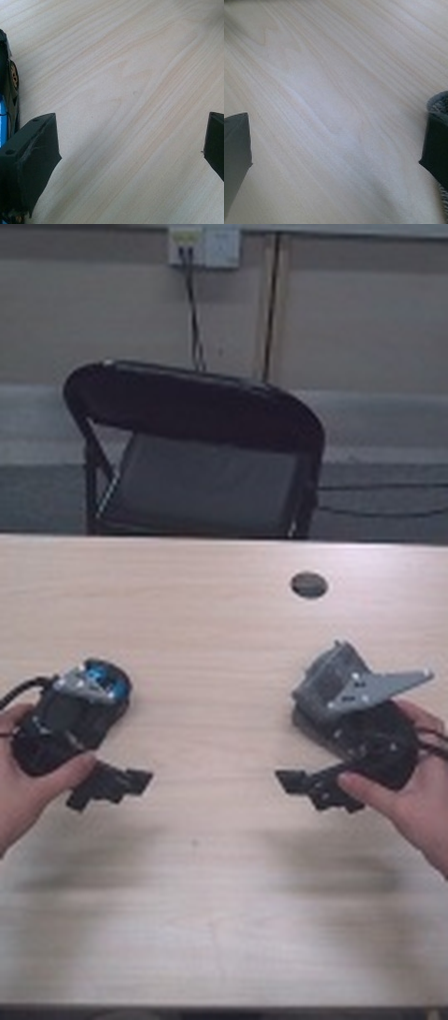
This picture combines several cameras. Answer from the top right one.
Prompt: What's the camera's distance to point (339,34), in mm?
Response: 221 mm

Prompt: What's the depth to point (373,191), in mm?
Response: 152 mm

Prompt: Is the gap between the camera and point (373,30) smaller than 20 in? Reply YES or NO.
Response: YES

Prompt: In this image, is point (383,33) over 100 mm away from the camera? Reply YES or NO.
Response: YES

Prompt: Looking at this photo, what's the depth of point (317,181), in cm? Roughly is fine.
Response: 15 cm

